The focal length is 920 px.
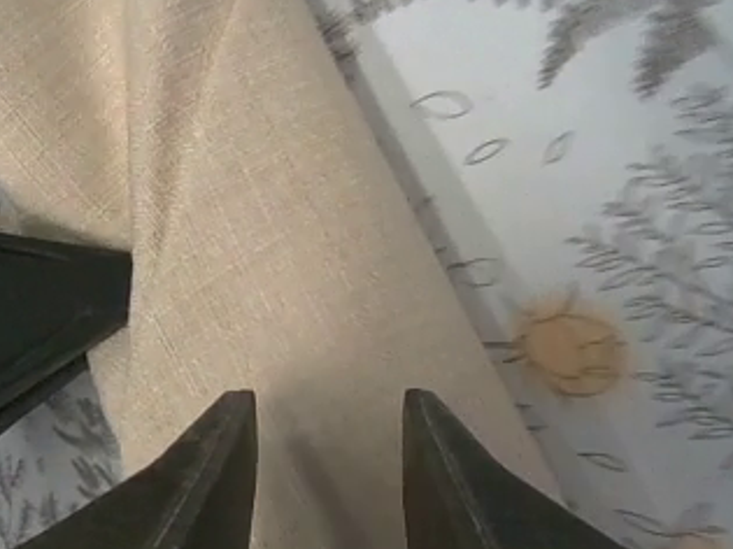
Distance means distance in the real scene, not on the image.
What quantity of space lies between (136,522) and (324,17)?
0.451 ft

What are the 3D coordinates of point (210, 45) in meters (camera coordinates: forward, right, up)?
(0.185, -0.032, 0.046)

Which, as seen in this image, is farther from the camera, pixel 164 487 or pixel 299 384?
pixel 299 384

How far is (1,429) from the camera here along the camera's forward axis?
19.6 centimetres

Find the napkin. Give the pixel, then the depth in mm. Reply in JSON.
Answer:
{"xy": [175, 77], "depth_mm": 184}

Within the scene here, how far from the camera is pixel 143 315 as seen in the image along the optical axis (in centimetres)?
18.6

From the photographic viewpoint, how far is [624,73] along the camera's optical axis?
0.168 meters

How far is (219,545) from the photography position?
0.103m

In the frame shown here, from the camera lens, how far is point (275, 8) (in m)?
0.189

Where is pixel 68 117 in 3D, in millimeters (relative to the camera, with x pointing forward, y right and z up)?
(192, -63, 33)

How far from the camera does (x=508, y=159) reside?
18.1 centimetres

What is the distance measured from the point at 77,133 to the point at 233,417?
0.299 ft

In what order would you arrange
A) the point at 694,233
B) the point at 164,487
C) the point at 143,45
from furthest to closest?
the point at 143,45, the point at 694,233, the point at 164,487

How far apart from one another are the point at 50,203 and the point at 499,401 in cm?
10.2

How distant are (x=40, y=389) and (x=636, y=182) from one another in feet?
0.422

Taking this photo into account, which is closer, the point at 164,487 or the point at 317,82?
the point at 164,487

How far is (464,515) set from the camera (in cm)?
9.2

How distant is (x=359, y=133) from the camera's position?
18.7 centimetres
